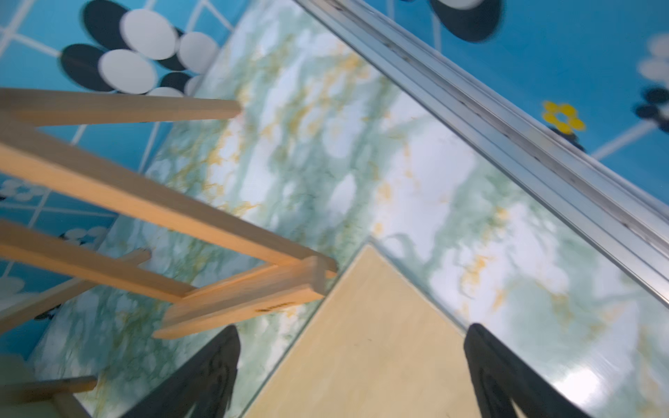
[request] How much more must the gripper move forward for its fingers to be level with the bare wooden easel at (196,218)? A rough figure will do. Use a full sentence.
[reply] Looking down the gripper's axis, the fingertips are behind the bare wooden easel at (196,218) by 2 inches.
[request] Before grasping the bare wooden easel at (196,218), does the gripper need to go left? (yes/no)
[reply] Yes
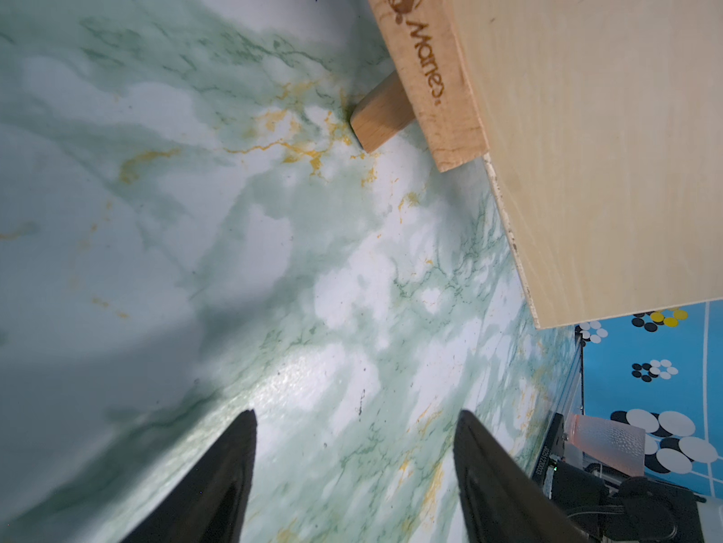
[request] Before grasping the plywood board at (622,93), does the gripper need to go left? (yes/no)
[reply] No
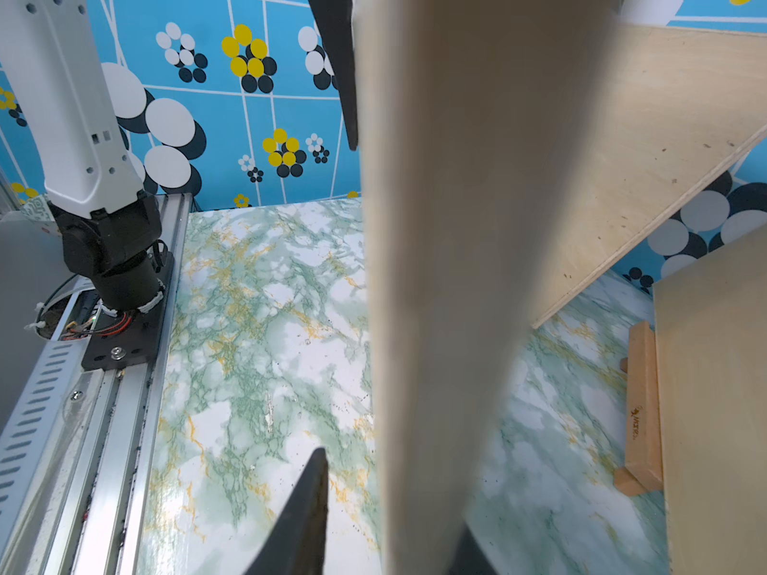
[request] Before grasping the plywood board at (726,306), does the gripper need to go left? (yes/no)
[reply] No
